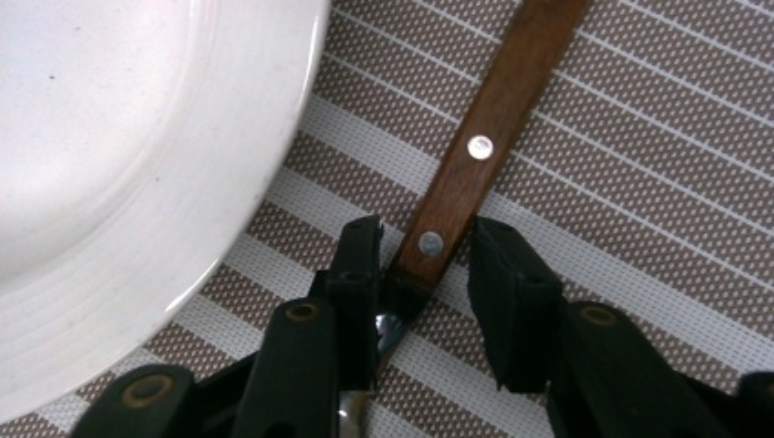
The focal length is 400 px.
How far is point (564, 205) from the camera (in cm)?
11.2
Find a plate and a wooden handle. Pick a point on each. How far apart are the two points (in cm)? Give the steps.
Plate: at (110, 137), depth ≈ 11.5 cm
Wooden handle: at (484, 117), depth ≈ 9.0 cm
Gap across the image ≈ 10.3 cm
Depth gap = 11.5 − 9.0 = 2.5 cm
Total distance = √(gap across the image² + depth gap²) = √(10.3² + 2.5²) = 10.6 cm
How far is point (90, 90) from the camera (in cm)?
11.6
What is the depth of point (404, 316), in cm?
9.3
